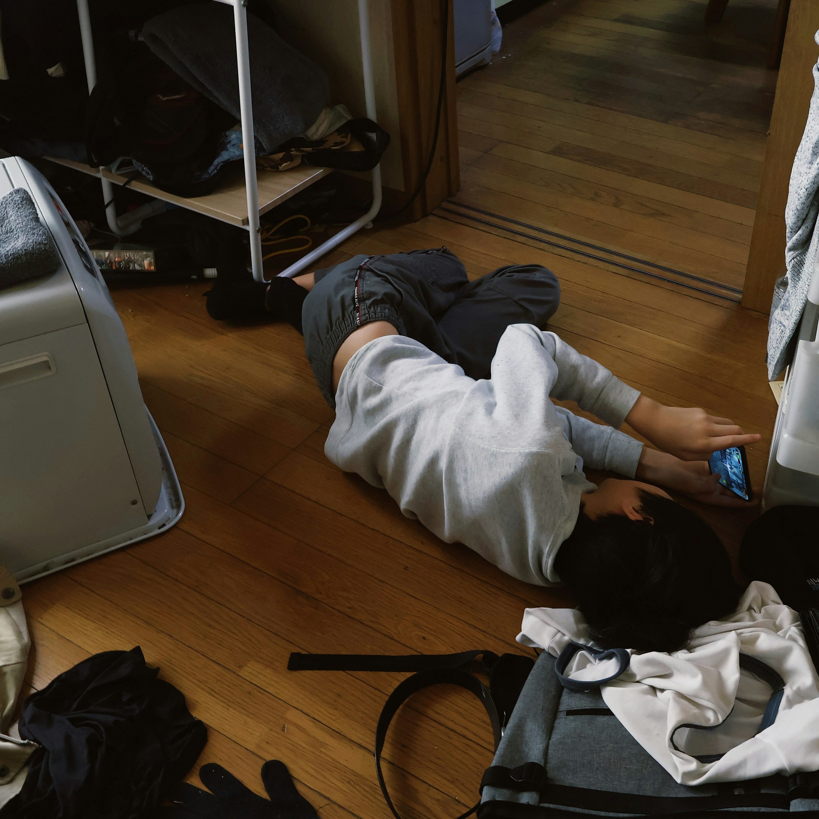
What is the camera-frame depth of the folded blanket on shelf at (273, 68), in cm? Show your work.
Edge pixels: (164, 12), (302, 134)
Physical span parallel to the image plane ~ 36.5 cm
Span in pixels = sqrt((302 - 164)**2 + (134 - 12)**2) = 184 px
Focal length ~ 920 px
Distance = focal length * physical span / span in pixels = 920 * 36.5 / 184 = 182.5 cm
